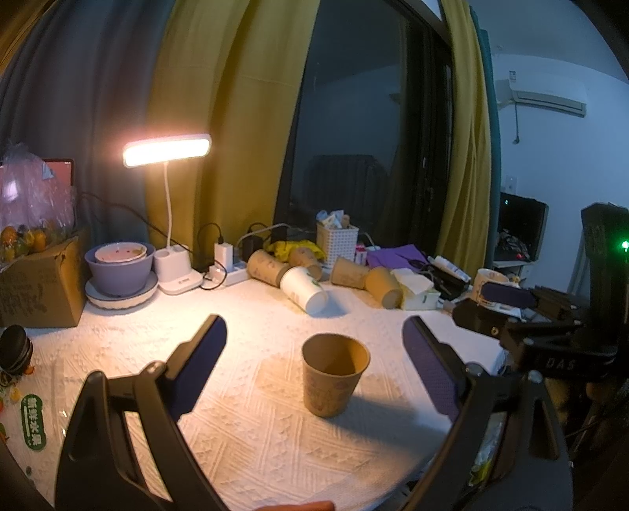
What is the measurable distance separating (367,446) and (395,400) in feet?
0.274

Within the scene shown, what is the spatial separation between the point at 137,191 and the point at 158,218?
81 mm

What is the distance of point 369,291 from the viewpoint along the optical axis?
52.7 centimetres

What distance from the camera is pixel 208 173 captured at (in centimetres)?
50.3

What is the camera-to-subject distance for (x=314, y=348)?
255mm

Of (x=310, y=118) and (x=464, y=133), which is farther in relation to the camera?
(x=464, y=133)

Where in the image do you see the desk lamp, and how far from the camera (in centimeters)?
(167, 148), 30.5 centimeters

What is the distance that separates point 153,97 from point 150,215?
25.8 centimetres

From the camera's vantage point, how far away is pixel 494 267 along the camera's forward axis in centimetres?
102.4

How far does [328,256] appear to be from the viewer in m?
0.682

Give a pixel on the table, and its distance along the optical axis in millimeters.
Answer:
[275, 440], 192 millimeters

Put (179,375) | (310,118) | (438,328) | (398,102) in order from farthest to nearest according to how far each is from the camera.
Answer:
(398,102) → (310,118) → (438,328) → (179,375)

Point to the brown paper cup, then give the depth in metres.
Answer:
(334, 379), 0.201 metres

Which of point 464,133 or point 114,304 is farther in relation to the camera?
point 464,133

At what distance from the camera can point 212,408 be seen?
0.215 m

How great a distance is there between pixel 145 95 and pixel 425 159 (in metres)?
1.214

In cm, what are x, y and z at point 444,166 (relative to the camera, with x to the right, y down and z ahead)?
(68.4, -45.7, 105.8)

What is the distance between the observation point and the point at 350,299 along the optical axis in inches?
20.73

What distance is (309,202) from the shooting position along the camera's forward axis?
813 mm

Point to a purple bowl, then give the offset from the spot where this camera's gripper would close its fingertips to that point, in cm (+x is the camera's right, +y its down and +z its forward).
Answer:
[118, 269], offset (-34.4, -0.9, 19.5)

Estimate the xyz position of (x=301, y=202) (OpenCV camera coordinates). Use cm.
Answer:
(-3.8, -17.4, 78.2)
